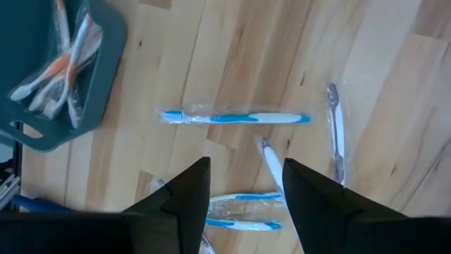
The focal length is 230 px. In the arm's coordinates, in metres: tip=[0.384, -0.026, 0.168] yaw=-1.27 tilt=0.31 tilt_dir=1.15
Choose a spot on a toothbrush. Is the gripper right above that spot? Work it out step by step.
Toothbrush: pixel (174, 116)
Spot straight below the gripper: (267, 121)
Offset right in the picture ~ -0.122 m
Offset up in the picture ~ 0.002 m
Picture right, in the arm's axes = (cos(yaw), sin(yaw)) = (cos(-1.27), sin(-1.27)) = (0.296, -0.955)
Picture up, in the arm's axes = (-sin(yaw), cos(yaw)) = (0.955, 0.296)
Move = offset right * picture right + offset up * picture up = -0.122 * (0.296, -0.955) + 0.002 * (0.955, 0.296) = (-0.034, 0.117) m
New position = tip + move = (0.384, -0.026) + (-0.034, 0.117) = (0.350, 0.091) m
Distance to move = sqrt((-0.034)**2 + 0.117**2) = 0.122 m
Lined up (within 0.02 m)? 0.122 >= 0.02, so no
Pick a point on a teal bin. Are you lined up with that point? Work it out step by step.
Teal bin: pixel (27, 30)
Spot straight below the gripper: (267, 121)
Offset right in the picture ~ -0.318 m
Offset up in the picture ~ 0.116 m
Picture right, in the arm's axes = (cos(yaw), sin(yaw)) = (cos(-1.27), sin(-1.27)) = (0.296, -0.955)
Picture up, in the arm's axes = (-sin(yaw), cos(yaw)) = (0.955, 0.296)
Move = offset right * picture right + offset up * picture up = -0.318 * (0.296, -0.955) + 0.116 * (0.955, 0.296) = (0.017, 0.338) m
New position = tip + move = (0.384, -0.026) + (0.017, 0.338) = (0.401, 0.312) m
Distance to move = sqrt(0.017**2 + 0.338**2) = 0.338 m
Lined up (within 0.02 m)? 0.338 >= 0.02, so no
